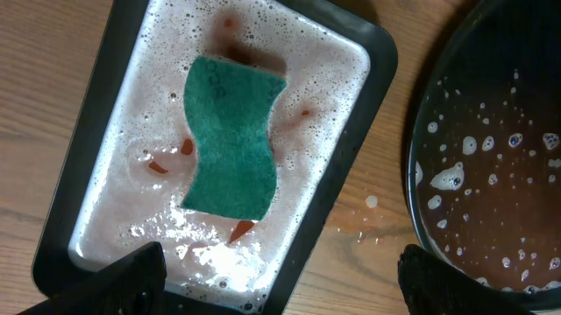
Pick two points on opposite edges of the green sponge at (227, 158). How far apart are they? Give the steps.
Actual span ~ 11.1 cm
Edges: (222, 215), (237, 64)
Apparent span = sqrt((237 - 222)**2 + (215 - 64)**2) = 152 px
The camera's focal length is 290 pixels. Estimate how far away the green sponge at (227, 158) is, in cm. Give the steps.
Distance from the camera = focal length * actual span / apparent span = 290 * 11.1 / 152 = 21.2 cm
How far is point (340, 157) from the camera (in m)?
0.24
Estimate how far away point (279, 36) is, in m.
0.22
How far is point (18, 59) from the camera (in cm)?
20.1
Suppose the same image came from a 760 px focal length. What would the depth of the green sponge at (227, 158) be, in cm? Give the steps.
Distance from the camera = focal length * actual span / apparent span = 760 * 11.1 / 152 = 55.5 cm
